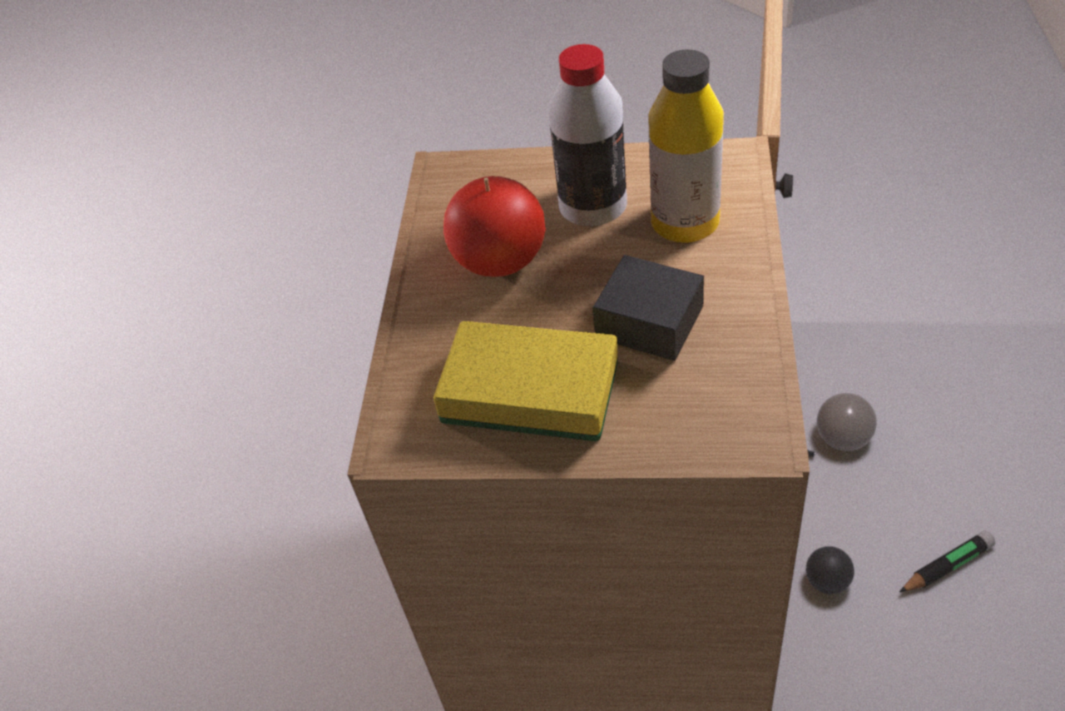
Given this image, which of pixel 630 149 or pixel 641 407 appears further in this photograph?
pixel 630 149

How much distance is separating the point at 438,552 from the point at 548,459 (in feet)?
0.395

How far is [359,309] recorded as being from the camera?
1478 mm

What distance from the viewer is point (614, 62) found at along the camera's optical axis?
5.902 ft

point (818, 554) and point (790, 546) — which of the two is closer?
point (790, 546)

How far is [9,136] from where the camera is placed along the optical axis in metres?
1.844

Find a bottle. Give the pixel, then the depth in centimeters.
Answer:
(587, 139), 72.8 centimeters

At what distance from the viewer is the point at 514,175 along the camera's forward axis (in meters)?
0.835

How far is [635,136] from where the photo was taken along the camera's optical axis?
5.456 ft

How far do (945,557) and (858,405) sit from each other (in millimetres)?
187

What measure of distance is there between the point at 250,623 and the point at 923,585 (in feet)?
2.369

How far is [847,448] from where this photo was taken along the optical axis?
1.212 m

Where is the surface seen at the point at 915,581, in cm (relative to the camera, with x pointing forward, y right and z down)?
(110.9, 39.8, 23.5)

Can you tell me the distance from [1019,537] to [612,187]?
0.679m

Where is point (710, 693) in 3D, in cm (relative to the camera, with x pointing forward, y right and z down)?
(86.5, 14.4, 27.4)

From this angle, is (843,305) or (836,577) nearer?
(836,577)

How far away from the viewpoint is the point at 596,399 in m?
0.648

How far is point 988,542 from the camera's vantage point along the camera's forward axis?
3.700 ft
